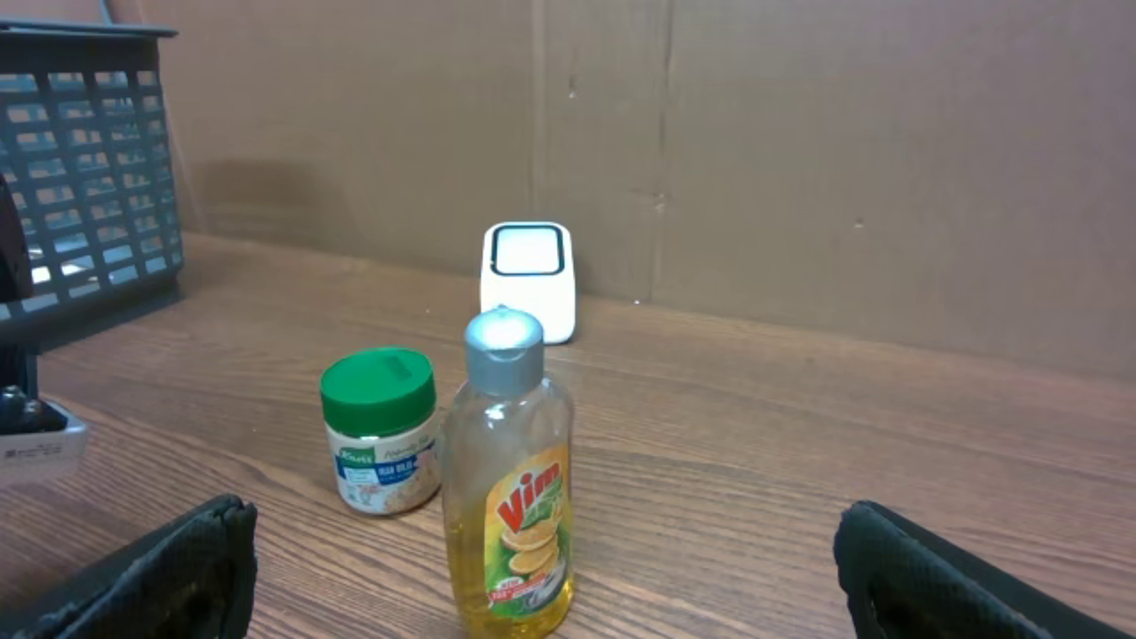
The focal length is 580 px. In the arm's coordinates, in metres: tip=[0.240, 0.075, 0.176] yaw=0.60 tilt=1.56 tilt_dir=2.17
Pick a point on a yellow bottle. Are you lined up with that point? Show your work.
Yellow bottle: pixel (506, 428)
Where the gripper would land if lowered vertically: below the picture
Offset right in the picture ~ -0.022 m
Offset up in the picture ~ 0.116 m
Picture right, in the arm's axes = (cos(yaw), sin(yaw)) = (cos(0.60), sin(0.60)) = (0.825, 0.565)
Picture up, in the arm's axes = (-sin(yaw), cos(yaw)) = (-0.565, 0.825)
Move = offset right * picture right + offset up * picture up = -0.022 * (0.825, 0.565) + 0.116 * (-0.565, 0.825) = (-0.084, 0.083) m
Target = tip + move = (0.240, 0.075) + (-0.084, 0.083) = (0.156, 0.158) m
Length of the move = sqrt((-0.084)**2 + 0.083**2) = 0.118 m
Lined up (within 0.02 m)? 0.118 >= 0.02, so no
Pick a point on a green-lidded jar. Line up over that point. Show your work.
Green-lidded jar: pixel (377, 384)
Where the gripper would land if lowered vertically: below the picture
Offset right in the picture ~ -0.108 m
Offset up in the picture ~ 0.213 m
Picture right, in the arm's axes = (cos(yaw), sin(yaw)) = (cos(0.60), sin(0.60)) = (0.825, 0.565)
Picture up, in the arm's axes = (-sin(yaw), cos(yaw)) = (-0.565, 0.825)
Move = offset right * picture right + offset up * picture up = -0.108 * (0.825, 0.565) + 0.213 * (-0.565, 0.825) = (-0.209, 0.115) m
Target = tip + move = (0.240, 0.075) + (-0.209, 0.115) = (0.031, 0.190) m
Length of the move = sqrt((-0.209)**2 + 0.115**2) = 0.239 m
Lined up before moving (within 0.02 m)? 0.239 >= 0.02, so no
